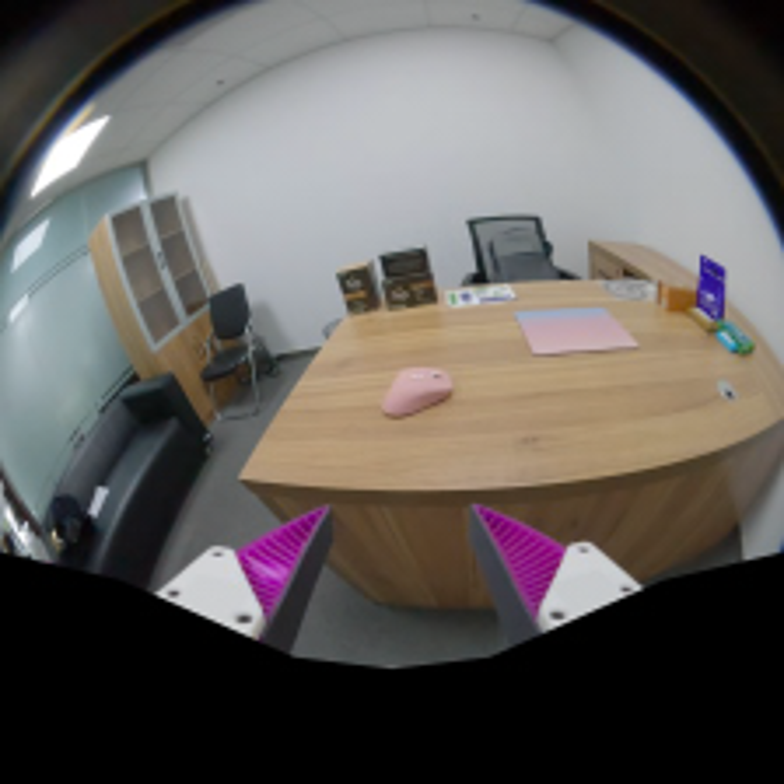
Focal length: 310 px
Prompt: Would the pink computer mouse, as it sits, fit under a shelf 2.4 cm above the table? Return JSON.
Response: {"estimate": false}

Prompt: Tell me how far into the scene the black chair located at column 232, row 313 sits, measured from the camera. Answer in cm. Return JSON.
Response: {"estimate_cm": 206.7}

